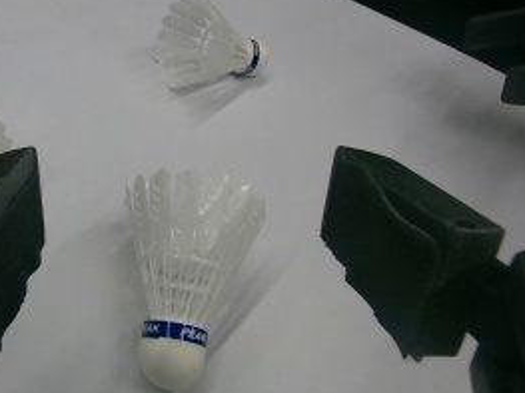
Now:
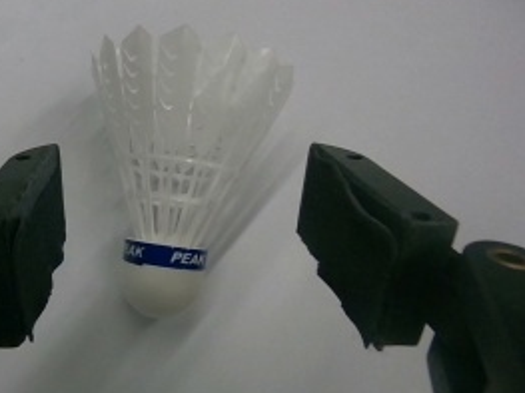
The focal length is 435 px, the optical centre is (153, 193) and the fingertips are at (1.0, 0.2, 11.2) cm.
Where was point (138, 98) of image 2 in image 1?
[160, 214]
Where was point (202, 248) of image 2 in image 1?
[204, 328]
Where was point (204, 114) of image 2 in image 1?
[205, 227]
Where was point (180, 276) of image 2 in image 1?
[188, 347]
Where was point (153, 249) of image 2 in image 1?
[167, 325]
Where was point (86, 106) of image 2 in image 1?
[115, 229]
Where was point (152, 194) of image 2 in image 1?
[167, 282]
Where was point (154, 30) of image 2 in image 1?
[173, 171]
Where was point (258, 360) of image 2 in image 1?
out of view
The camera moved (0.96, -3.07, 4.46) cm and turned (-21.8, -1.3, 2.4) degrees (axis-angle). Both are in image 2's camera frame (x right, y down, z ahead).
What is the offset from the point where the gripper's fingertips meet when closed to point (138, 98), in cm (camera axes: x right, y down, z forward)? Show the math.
In image 1: (160, 214)
Lens distortion: small
Corrected for the turn = (160, 214) rotated by (21.8, 1.3, -2.4) degrees = (168, 42)
Disparity in y = 42 - 98 = -56 px
Pixels from centre = 42 - 193 = -151 px
Depth = (focal length · move down - pixels from centre · move ahead) / disparity = (435 · (-3.07) - (-151) · 4.46) / (-56) = (-1335.45 - (-673.46)) / (-56) = -661.99 / (-56) = 11.8 cm
Right of the camera = (x - centre x) · depth / focal length = (138 - 153) · 11.8 / 435 = -0.4 cm
Down from the camera = (y - centre y) · depth / focal length = (98 - 193) · 11.8 / 435 = -2.6 cm
Offset = (right, down, depth) - fingertips = (-0.4, -2.6, 11.8) - (1.0, 0.2, 11.2) = (-1.4, -2.8, 0.6) cm
Between the fingers? no
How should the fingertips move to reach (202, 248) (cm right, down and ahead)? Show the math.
In image 1: (204, 328)
Lens distortion: small
Corrected for the turn = (204, 328) rotated by (21.8, 1.3, -2.4) degrees = (214, 156)
Disparity in y = 156 - 248 = -92 px
Pixels from centre = 156 - 193 = -37 px
Depth = (focal length · move down - pixels from centre · move ahead) / disparity = (435 · (-3.07) - (-37) · 4.46) / (-92) = (-1335.45 - (-165.02)) / (-92) = -1170.43 / (-92) = 12.7 cm
Right of the camera = (x - centre x) · depth / focal length = (202 - 153) · 12.7 / 435 = 1.4 cm
Down from the camera = (y - centre y) · depth / focal length = (248 - 193) · 12.7 / 435 = 1.6 cm
Offset = (right, down, depth) - fingertips = (1.4, 1.6, 12.7) - (1.0, 0.2, 11.2) = (0.4, 1.4, 1.5) cm
Between the fingers? no
